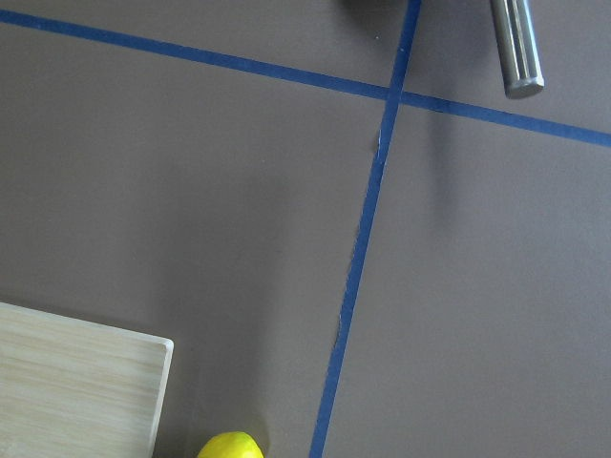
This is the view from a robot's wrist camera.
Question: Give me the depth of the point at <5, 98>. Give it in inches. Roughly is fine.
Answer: 14 in

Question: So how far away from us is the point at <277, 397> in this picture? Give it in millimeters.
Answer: 352 mm

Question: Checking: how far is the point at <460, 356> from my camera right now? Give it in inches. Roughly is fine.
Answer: 14 in

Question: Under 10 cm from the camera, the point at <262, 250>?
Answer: no

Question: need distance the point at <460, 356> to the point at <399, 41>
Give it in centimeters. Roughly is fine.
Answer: 25 cm

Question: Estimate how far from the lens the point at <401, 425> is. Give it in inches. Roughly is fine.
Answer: 14 in

